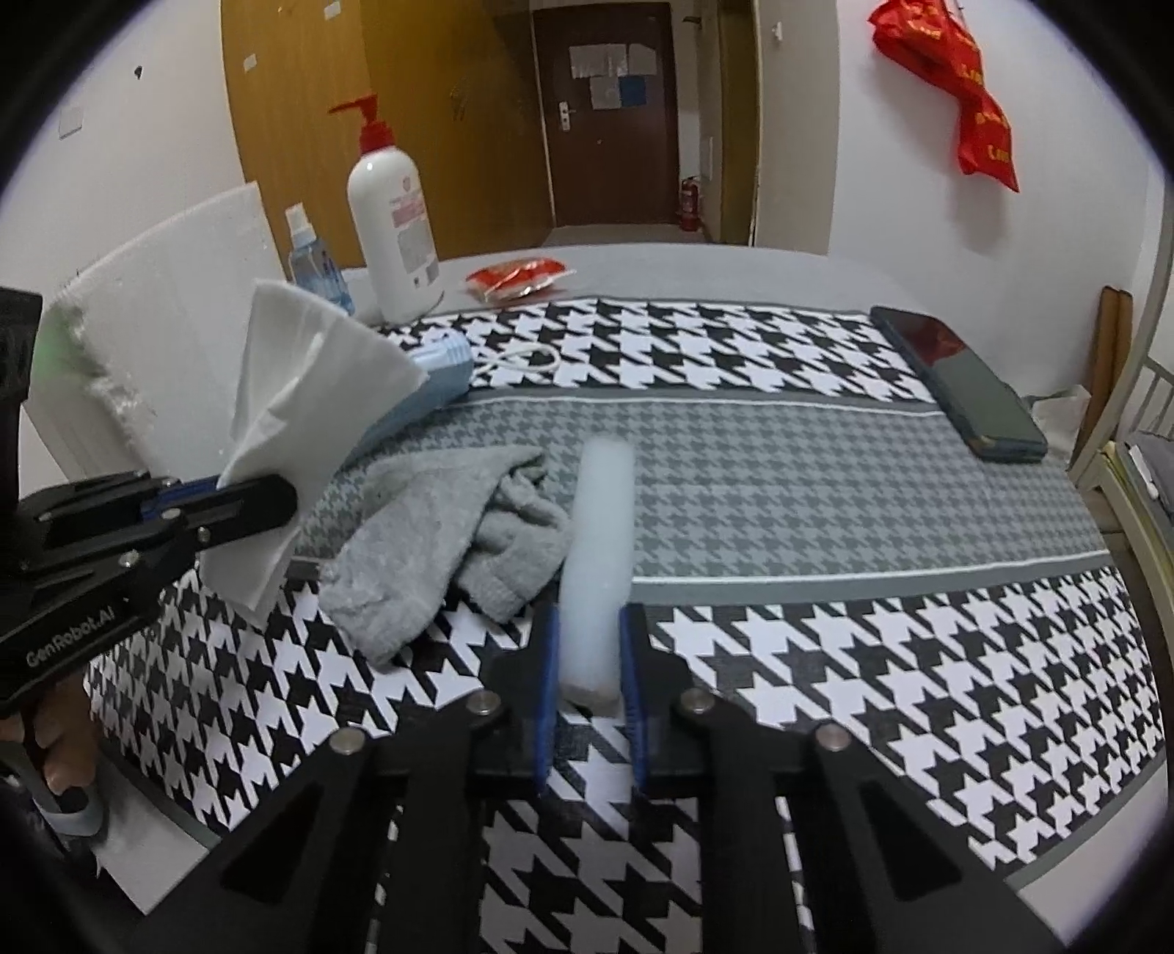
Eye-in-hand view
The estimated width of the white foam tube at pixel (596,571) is 0.8 inches.
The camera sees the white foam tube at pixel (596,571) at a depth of 5.4 inches.
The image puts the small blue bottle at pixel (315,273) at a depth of 12.4 inches.
